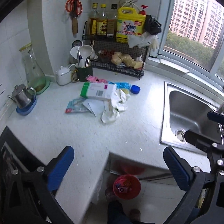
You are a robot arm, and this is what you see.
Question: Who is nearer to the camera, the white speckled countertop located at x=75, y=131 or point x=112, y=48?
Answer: The white speckled countertop located at x=75, y=131 is closer.

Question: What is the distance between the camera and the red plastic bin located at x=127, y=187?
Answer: I'd estimate 30.5 inches.

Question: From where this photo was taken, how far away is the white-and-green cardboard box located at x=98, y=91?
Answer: It's roughly 14.5 inches from the lens.

